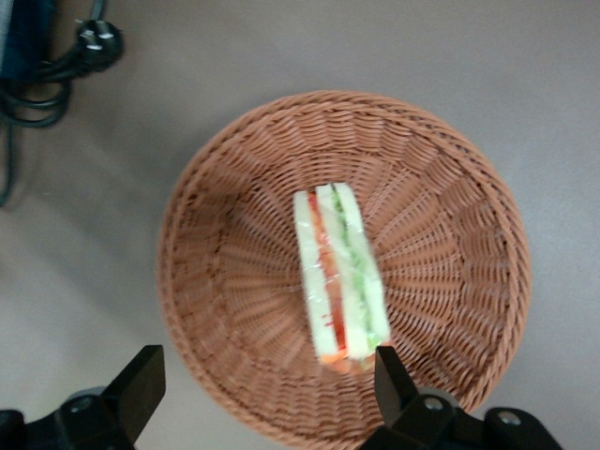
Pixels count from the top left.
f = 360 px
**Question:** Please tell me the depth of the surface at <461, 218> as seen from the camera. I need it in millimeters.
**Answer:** around 288mm

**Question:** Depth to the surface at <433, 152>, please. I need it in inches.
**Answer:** around 10.6in

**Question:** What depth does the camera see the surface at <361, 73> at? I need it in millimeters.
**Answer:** around 306mm

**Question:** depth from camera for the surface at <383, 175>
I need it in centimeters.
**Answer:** around 30.3cm

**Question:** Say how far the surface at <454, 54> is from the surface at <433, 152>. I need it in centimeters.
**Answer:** around 9.1cm

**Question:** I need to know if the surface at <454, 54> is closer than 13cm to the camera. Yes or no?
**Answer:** no

